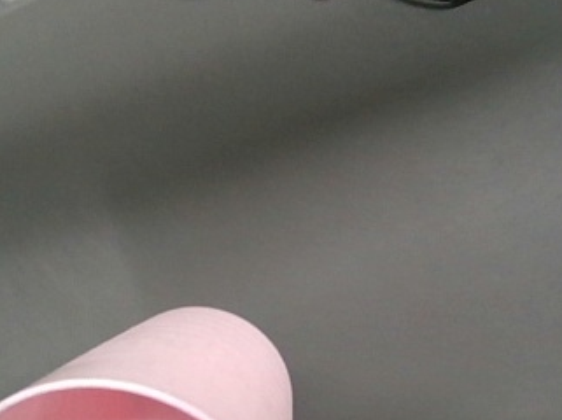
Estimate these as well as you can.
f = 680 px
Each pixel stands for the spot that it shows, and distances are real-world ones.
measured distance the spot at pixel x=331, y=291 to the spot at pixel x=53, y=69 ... 28.8 centimeters
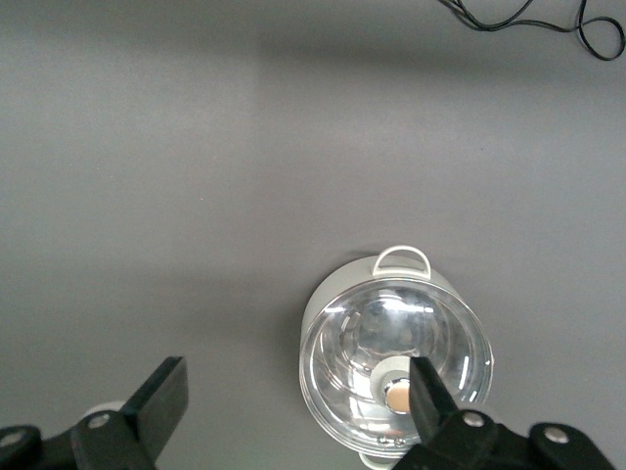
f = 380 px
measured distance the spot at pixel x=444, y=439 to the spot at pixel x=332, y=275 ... 45.1 centimeters
